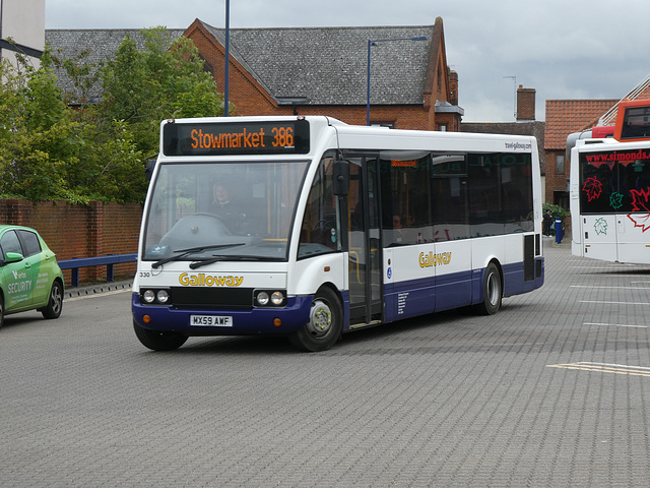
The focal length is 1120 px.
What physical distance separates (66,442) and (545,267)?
1003 inches

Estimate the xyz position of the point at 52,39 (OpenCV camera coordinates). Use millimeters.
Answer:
(-16479, -12367, 67562)

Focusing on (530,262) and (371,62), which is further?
(371,62)

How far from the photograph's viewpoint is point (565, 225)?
205 ft

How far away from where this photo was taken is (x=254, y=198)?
1205cm

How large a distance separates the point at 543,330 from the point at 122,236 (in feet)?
55.4

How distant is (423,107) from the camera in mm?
63875

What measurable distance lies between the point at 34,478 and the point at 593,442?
11.4 ft

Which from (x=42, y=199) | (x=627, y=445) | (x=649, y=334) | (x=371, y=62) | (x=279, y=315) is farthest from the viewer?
(x=371, y=62)

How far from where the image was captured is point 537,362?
11.3 meters

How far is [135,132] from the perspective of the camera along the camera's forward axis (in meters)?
32.9

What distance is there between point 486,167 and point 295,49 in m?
50.1

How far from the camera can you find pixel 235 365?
11211 mm

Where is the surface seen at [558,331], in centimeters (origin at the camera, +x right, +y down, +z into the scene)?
(296, 112, 1420)

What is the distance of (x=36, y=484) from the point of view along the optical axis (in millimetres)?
6176

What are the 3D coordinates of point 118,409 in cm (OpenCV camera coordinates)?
(-160, 128, 867)

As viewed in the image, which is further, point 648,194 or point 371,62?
point 371,62

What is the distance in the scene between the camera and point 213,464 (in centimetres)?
664

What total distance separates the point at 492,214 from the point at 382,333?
3349mm

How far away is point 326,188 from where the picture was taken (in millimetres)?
12328

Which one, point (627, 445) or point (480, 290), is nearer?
point (627, 445)

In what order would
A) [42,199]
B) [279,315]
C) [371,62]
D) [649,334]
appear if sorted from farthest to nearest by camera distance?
[371,62] → [42,199] → [649,334] → [279,315]

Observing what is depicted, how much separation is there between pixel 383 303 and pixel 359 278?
0.66 m
